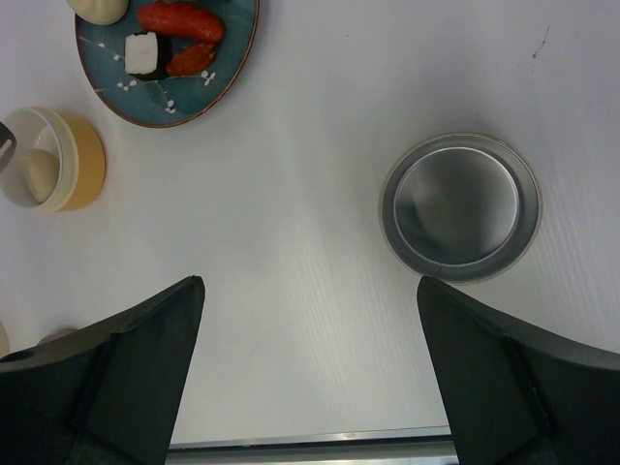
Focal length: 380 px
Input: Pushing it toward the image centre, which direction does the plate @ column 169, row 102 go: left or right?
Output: right
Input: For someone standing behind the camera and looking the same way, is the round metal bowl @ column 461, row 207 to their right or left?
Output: right
